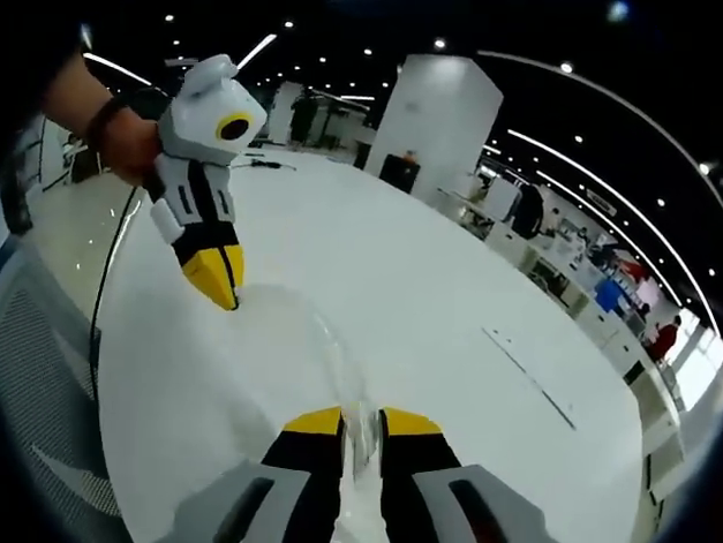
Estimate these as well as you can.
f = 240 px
Note to self: check how much farther pixel [434, 140] is from the camera than the bag seen at [302, 341].
1.830m
Depth of pixel [427, 278] from the viewer?
0.521m
Depth reading at pixel [186, 274]?
0.142m
